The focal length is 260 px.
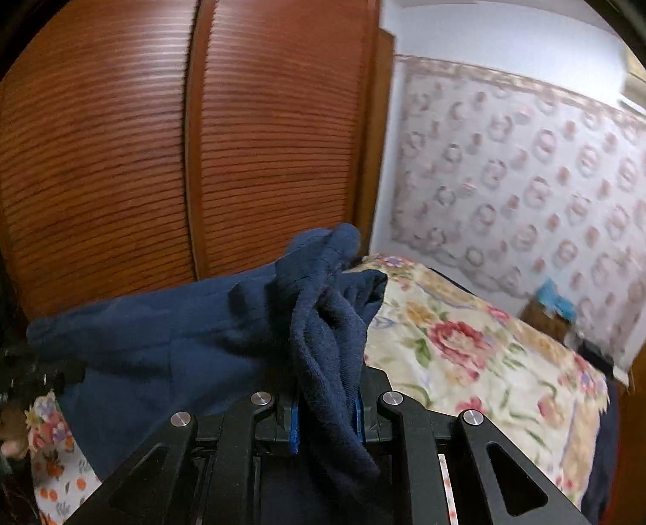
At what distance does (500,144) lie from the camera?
1244mm

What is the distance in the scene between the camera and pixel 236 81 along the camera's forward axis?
0.643 m

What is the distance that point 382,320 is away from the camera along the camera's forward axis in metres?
0.899

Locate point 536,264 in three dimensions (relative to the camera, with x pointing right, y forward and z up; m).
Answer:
(1.321, 1.253, 0.013)

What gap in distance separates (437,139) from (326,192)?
104.2 cm

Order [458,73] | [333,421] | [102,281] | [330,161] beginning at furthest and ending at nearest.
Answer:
1. [458,73]
2. [330,161]
3. [102,281]
4. [333,421]

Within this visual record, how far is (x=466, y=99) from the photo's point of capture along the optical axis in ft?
4.264

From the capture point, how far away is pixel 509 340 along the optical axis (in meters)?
0.831

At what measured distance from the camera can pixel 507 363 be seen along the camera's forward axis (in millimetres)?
722

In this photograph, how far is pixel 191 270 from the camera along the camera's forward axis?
2.811 feet

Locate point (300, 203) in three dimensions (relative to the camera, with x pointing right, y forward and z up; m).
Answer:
(-0.088, 1.020, 0.231)

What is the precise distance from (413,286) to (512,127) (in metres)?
1.200

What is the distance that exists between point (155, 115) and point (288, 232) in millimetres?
655

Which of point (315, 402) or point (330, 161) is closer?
point (315, 402)

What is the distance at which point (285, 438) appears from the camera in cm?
6.9

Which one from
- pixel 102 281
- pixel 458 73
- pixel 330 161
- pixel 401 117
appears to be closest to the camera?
pixel 102 281

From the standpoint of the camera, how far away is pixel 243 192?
2.745ft

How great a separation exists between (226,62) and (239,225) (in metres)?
0.557

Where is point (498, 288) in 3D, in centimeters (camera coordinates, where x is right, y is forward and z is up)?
(116.1, 148.2, -15.2)

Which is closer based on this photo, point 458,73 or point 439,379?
point 439,379

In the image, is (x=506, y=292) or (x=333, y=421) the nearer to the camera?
(x=333, y=421)

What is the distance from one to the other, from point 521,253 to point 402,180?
0.991 meters

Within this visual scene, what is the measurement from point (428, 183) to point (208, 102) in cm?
151.5
